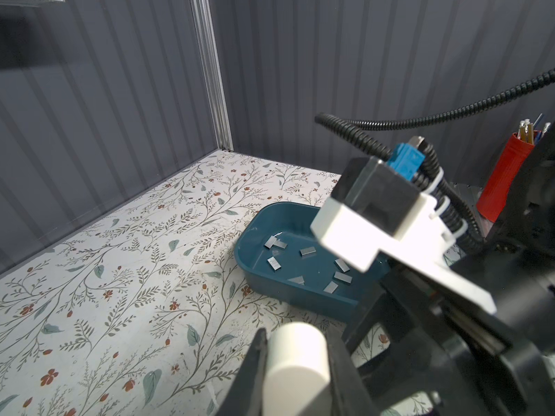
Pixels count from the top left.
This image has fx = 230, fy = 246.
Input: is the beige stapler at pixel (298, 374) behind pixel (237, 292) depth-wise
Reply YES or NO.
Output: NO
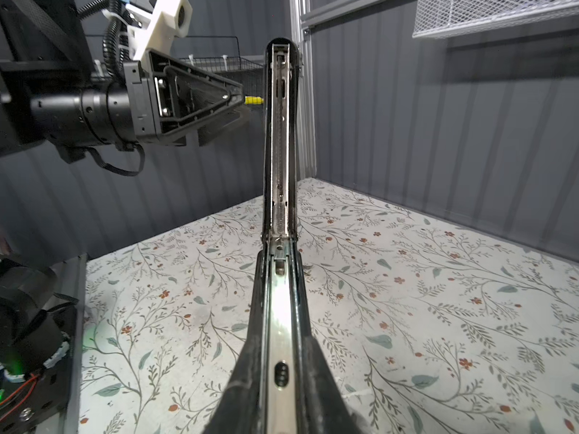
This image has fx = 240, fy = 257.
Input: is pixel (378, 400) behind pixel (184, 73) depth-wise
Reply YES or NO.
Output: YES
